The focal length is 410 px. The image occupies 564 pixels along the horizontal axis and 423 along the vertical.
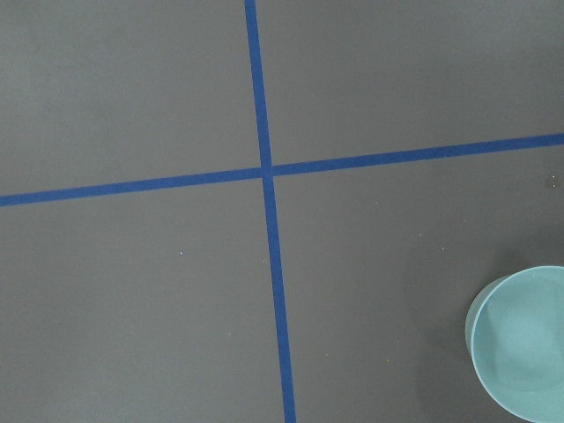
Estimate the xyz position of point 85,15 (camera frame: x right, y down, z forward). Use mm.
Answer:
(-192, -194, 399)

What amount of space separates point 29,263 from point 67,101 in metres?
0.161

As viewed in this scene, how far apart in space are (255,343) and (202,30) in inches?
11.76

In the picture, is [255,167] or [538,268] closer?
[538,268]

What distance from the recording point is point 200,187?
0.385 meters

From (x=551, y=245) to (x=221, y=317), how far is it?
0.991 ft

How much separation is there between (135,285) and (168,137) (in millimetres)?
144

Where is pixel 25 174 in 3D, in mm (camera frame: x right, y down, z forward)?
(-251, -37, 398)

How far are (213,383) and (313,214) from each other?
0.181 meters

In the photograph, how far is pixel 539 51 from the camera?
1.197 ft

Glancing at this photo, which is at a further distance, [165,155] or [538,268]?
[165,155]

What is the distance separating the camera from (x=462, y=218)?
1.200 feet

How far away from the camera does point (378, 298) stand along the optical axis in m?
0.369

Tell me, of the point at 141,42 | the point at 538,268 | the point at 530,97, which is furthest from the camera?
the point at 141,42

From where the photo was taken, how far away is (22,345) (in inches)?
15.48

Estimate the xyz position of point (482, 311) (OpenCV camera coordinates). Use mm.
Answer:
(176, 86, 359)

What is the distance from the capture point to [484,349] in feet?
1.173

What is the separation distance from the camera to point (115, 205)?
0.390m

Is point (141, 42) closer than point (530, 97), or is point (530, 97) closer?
point (530, 97)

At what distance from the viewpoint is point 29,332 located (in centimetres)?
39.3

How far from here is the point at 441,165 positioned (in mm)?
369

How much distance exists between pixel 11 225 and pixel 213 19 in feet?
0.915

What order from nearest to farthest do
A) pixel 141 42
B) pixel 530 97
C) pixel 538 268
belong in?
pixel 538 268, pixel 530 97, pixel 141 42
